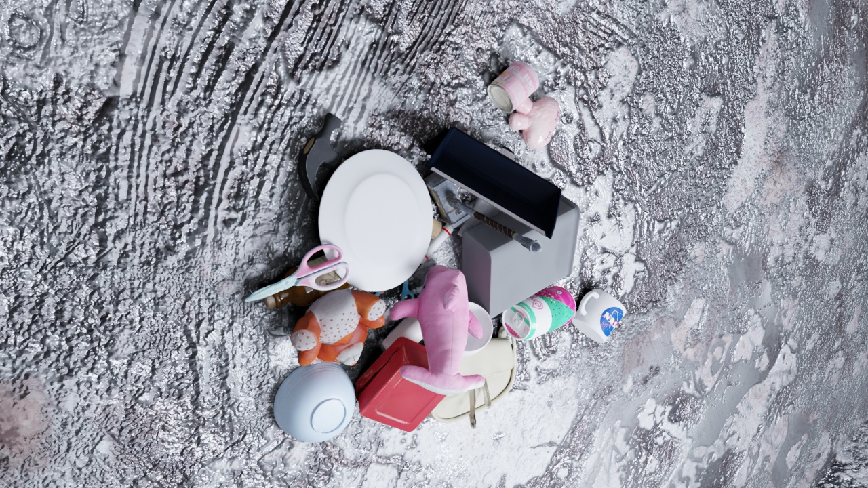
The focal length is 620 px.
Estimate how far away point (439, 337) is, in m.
1.03
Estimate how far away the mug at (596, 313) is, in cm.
144.3
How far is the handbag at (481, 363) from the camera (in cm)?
126.1
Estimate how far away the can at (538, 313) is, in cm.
132.2
